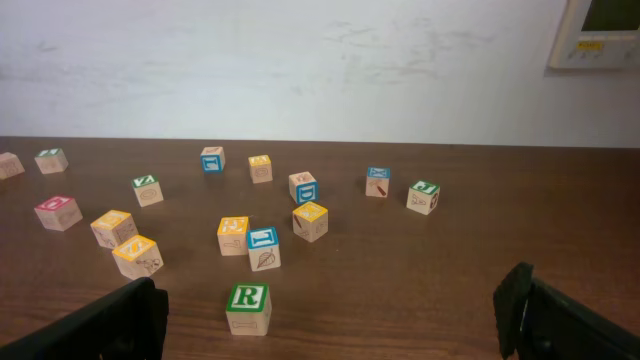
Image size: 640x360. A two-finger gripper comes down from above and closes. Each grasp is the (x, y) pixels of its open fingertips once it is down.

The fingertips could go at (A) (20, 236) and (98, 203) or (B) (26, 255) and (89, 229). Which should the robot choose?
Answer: A

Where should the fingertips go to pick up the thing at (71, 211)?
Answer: [[32, 229], [89, 208]]

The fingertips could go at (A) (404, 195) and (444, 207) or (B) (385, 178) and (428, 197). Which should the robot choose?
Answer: A

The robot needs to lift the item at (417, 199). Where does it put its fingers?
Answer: [[404, 195], [441, 210]]

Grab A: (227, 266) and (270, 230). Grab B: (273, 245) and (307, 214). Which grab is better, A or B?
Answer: A

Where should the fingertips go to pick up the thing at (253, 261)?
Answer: [[213, 244], [285, 260]]

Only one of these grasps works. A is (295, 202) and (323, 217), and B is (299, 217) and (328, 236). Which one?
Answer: B

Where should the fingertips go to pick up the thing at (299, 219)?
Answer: [[290, 222], [326, 238]]

